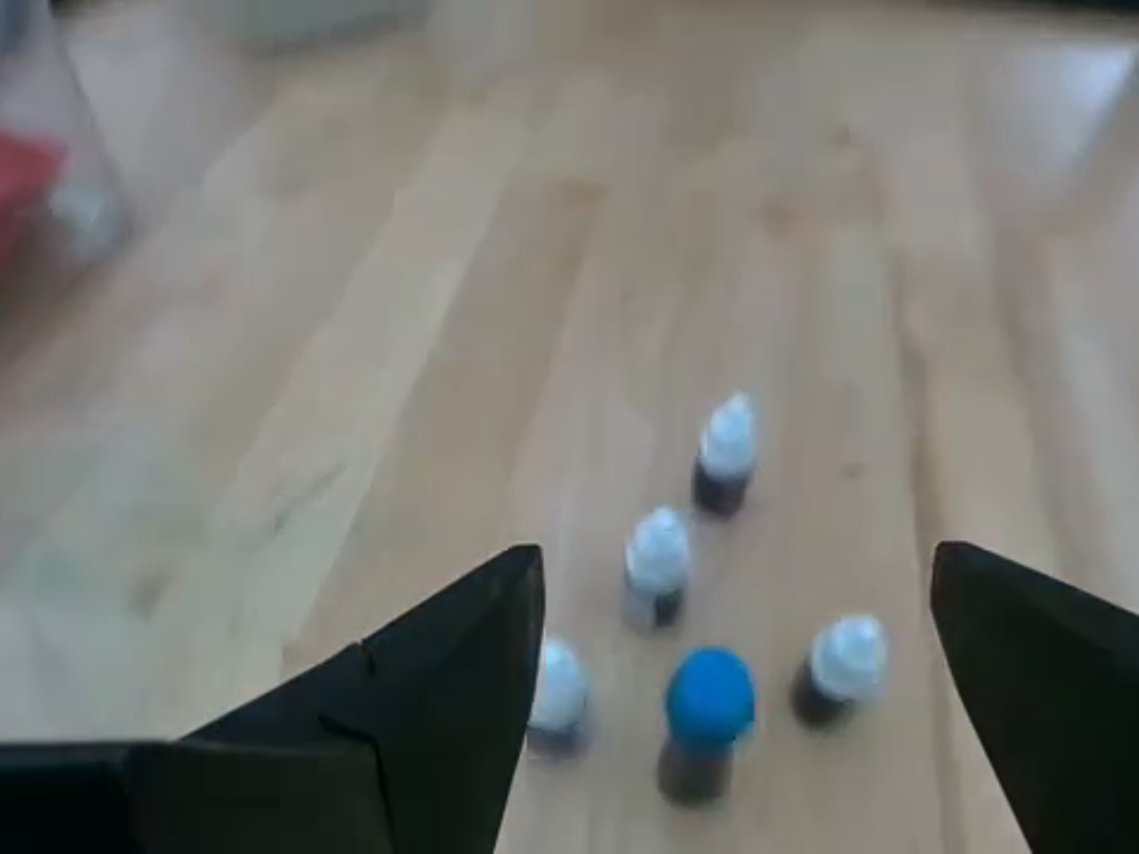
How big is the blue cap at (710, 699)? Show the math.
True span ≈ 2.1 cm
Edges: (710, 648), (710, 748)
Apparent span = 748 - 648 = 100 px
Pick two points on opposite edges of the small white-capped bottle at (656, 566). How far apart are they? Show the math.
True span ≈ 1.8 cm
Edges: (625, 566), (689, 566)
Apparent span = 689 - 625 = 64 px
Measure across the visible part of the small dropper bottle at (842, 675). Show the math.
True span ≈ 2.0 cm
Edges: (817, 637), (859, 702)
Apparent span = √((859 - 817)² + (702 - 637)²) = 77 px
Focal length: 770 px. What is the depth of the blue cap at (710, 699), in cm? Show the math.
Distance = focal length × true span / apparent span = 770 × 2.1 / 100 = 16.2 cm
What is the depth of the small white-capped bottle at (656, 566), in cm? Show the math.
Distance = focal length × true span / apparent span = 770 × 1.8 / 64 = 21.7 cm
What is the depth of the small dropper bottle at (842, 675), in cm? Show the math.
Distance = focal length × true span / apparent span = 770 × 2.0 / 77 = 20.0 cm
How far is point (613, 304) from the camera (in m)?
0.330
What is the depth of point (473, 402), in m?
0.292
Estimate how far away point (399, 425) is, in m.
0.282
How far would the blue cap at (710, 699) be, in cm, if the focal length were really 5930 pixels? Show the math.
Distance = focal length × true span / apparent span = 5930 × 2.1 / 100 = 124.5 cm
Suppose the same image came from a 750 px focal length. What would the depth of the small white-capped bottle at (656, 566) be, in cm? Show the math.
Distance = focal length × true span / apparent span = 750 × 1.8 / 64 = 21.1 cm
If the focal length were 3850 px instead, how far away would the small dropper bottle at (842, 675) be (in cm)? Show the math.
Distance = focal length × true span / apparent span = 3850 × 2.0 / 77 = 100.0 cm
